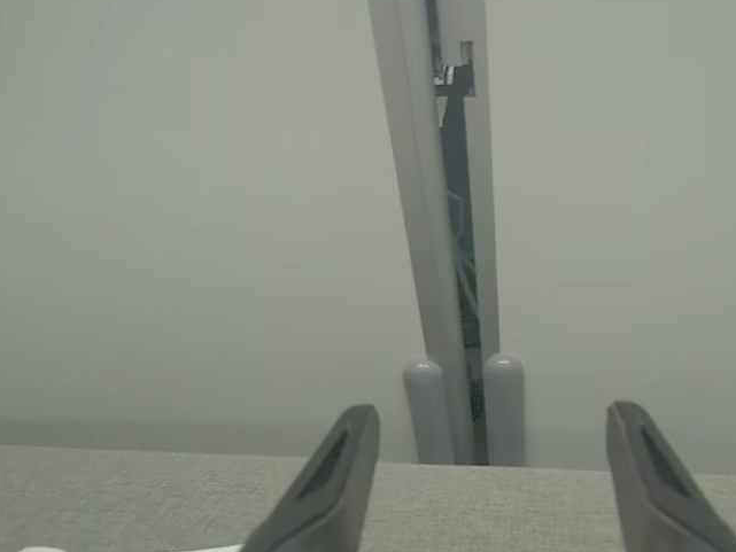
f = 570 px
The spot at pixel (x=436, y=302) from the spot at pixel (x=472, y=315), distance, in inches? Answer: ~1.3 in
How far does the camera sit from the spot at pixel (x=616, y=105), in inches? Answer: ~15.4 in
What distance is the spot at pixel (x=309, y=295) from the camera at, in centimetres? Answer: ~53.3 cm
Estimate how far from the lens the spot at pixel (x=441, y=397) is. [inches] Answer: ~21.2 in
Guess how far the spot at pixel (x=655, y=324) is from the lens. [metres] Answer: ~0.452 m
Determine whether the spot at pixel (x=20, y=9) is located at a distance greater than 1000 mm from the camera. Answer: No
